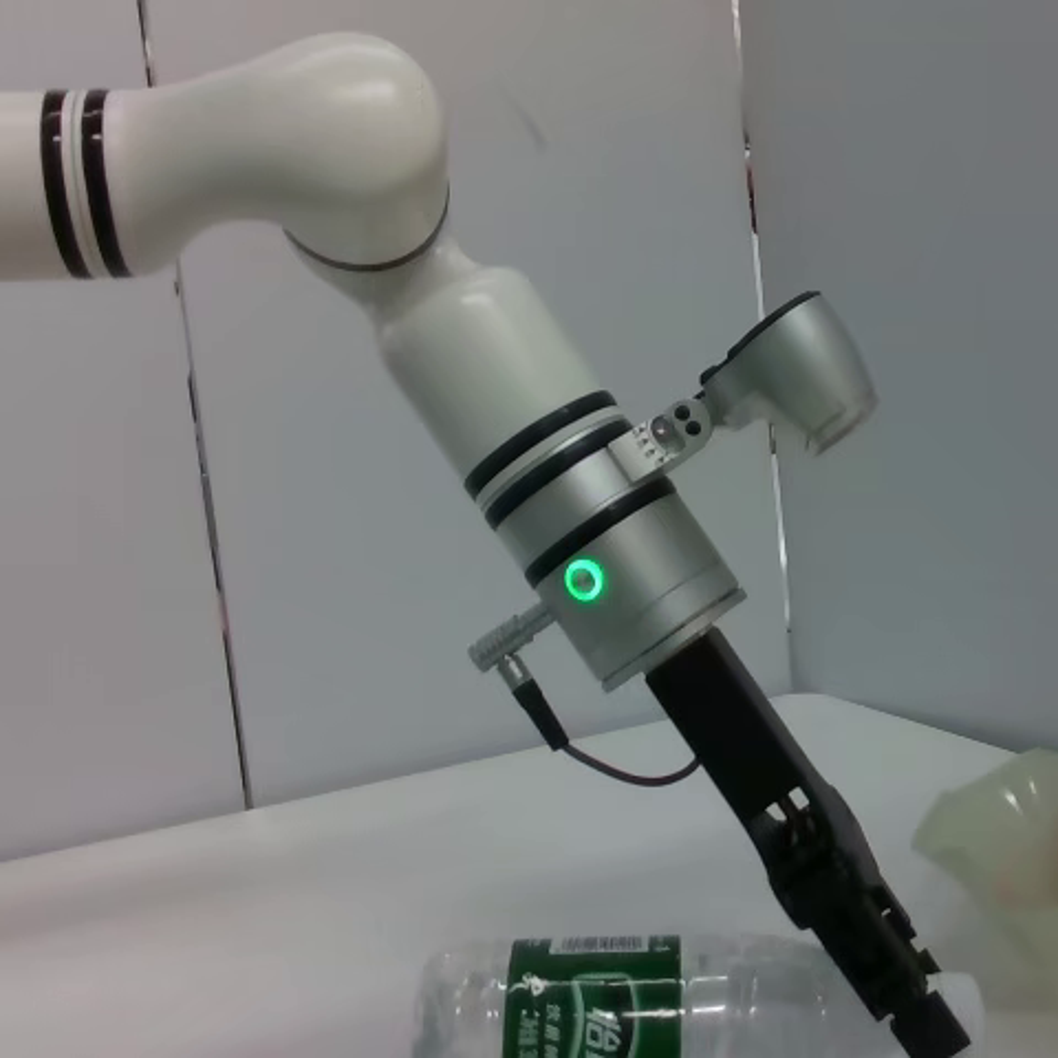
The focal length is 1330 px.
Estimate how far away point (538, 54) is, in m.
0.914
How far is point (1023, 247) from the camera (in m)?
0.761
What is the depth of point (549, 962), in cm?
42.3
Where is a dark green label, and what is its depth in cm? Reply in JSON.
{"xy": [589, 997], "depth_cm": 41.1}
